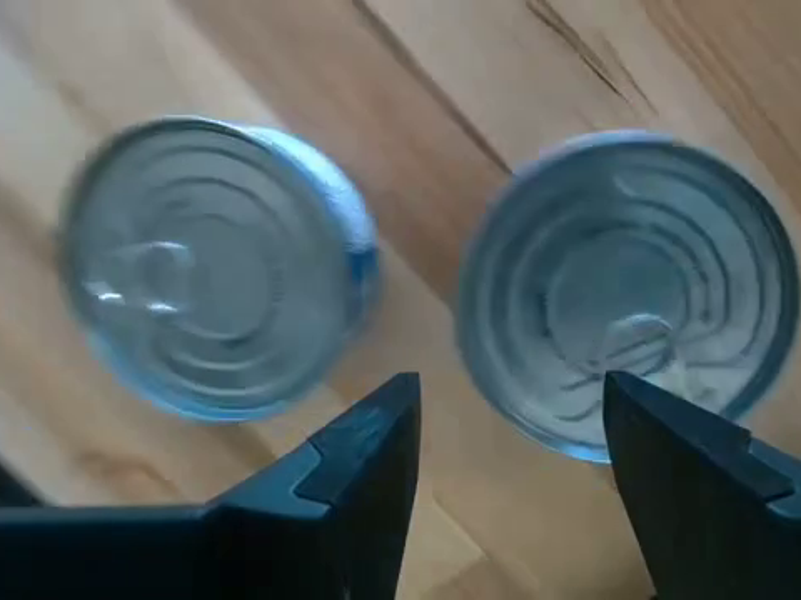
Judging by eye, the round silver-lidded tin at (219, 247) is 15 cm from the camera.
Measured across, the round silver-lidded tin at (219, 247) comes to 9 cm.
